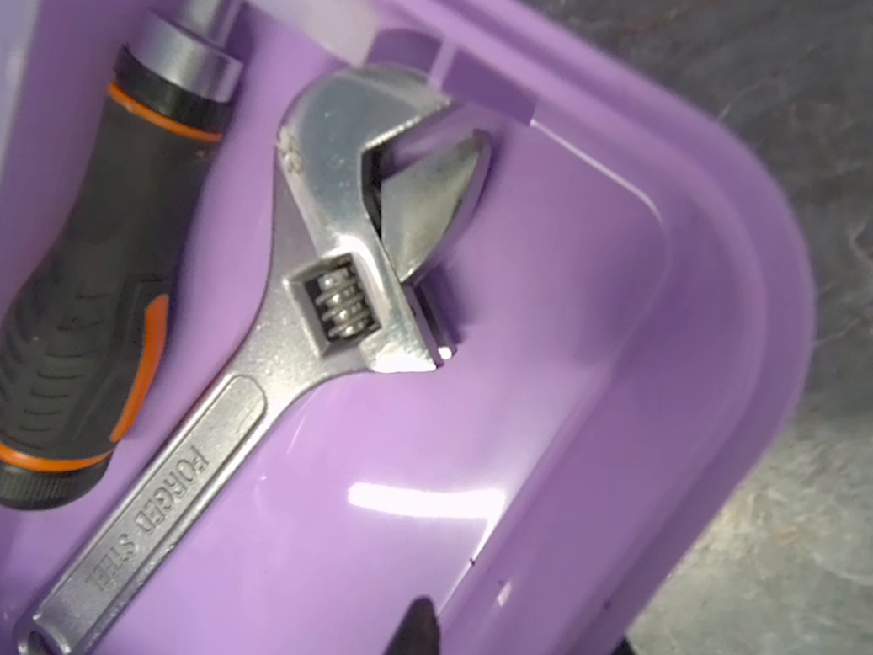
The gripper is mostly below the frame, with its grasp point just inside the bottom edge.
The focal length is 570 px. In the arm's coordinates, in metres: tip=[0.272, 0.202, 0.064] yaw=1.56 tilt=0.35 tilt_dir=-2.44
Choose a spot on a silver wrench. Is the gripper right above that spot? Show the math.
Silver wrench: pixel (251, 390)
Where the gripper would land: (504, 637)
Gap right in the picture ≈ -0.075 m
Gap up in the picture ≈ 0.022 m
Picture right, in the arm's axes = (cos(yaw), sin(yaw)) = (cos(1.56), sin(1.56)) = (0.011, 1.000)
Picture up, in the arm's axes = (-sin(yaw), cos(yaw)) = (-1.000, 0.011)
Move = gap right * picture right + gap up * picture up = -0.075 * (0.011, 1.000) + 0.022 * (-1.000, 0.011) = (-0.023, -0.075) m
New position = tip + move = (0.272, 0.202) + (-0.023, -0.075) = (0.249, 0.127) m
Distance to move = sqrt((-0.023)^2 + (-0.075)^2) = 0.078 m
Lined up (within 0.02 m)? 0.078 >= 0.02, so no
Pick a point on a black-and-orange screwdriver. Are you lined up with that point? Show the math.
Black-and-orange screwdriver: pixel (77, 346)
Where the gripper would land: (504, 637)
Gap right in the picture ≈ -0.101 m
Gap up in the picture ≈ 0.037 m
Picture right, in the arm's axes = (cos(yaw), sin(yaw)) = (cos(1.56), sin(1.56)) = (0.011, 1.000)
Picture up, in the arm's axes = (-sin(yaw), cos(yaw)) = (-1.000, 0.011)
Move = gap right * picture right + gap up * picture up = -0.101 * (0.011, 1.000) + 0.037 * (-1.000, 0.011) = (-0.038, -0.101) m
New position = tip + move = (0.272, 0.202) + (-0.038, -0.101) = (0.234, 0.101) m
Distance to move = sqrt((-0.038)^2 + (-0.101)^2) = 0.108 m
Lined up (within 0.02 m)? 0.108 >= 0.02, so no
